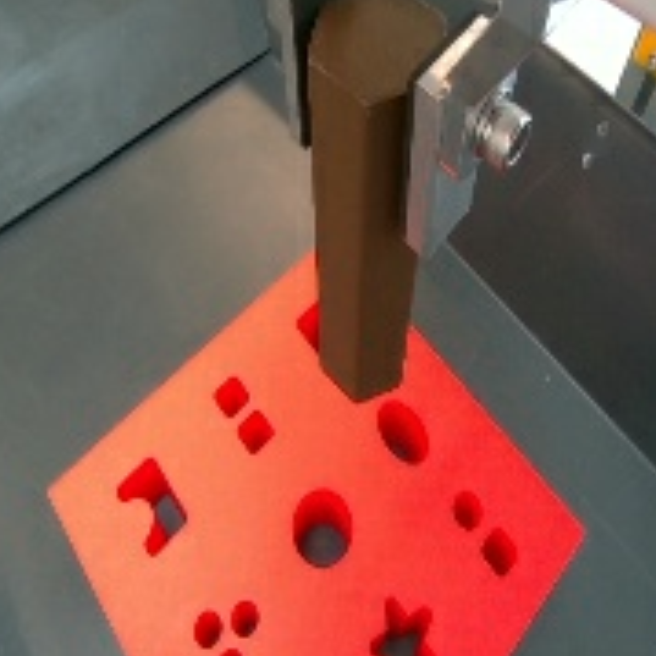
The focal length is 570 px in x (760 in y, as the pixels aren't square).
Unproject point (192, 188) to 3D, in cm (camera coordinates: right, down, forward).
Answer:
(-12.1, -9.4, 50.9)

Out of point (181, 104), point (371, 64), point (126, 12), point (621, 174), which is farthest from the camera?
point (181, 104)

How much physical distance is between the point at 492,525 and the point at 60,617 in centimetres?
26.9

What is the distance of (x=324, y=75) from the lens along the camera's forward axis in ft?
0.401

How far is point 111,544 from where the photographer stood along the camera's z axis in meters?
0.335

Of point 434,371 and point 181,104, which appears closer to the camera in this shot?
point 434,371

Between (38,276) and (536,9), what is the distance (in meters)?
0.460

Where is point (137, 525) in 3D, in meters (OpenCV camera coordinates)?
(-0.110, 0.086, 0.340)

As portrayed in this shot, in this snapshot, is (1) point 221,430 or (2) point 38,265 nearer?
(1) point 221,430

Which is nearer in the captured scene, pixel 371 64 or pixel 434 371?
pixel 371 64

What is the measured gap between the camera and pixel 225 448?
0.360 meters

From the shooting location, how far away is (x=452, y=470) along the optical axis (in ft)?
1.170

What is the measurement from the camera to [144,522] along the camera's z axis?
0.340m

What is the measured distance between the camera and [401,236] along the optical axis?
5.81 inches

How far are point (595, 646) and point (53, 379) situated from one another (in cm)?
39.9

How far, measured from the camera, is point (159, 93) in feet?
1.752

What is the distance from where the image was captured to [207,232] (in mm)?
489

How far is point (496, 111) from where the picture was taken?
0.110 meters

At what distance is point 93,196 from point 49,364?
5.01 inches

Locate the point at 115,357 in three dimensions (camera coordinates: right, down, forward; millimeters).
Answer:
(-161, 16, 440)

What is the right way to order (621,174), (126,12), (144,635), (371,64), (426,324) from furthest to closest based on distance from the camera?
(126,12) → (426,324) → (621,174) → (144,635) → (371,64)

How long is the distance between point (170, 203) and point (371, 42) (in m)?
0.406

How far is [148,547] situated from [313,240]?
0.232 metres
